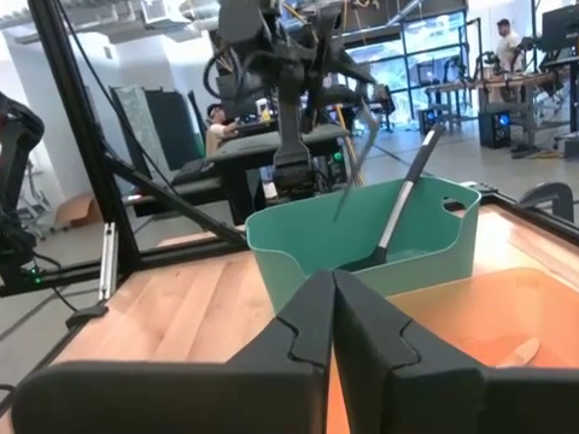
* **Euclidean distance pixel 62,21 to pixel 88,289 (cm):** 50
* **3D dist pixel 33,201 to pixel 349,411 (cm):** 578
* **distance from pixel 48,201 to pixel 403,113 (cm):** 475
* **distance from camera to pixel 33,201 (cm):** 489
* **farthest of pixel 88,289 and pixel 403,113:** pixel 403,113
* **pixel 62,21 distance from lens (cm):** 68
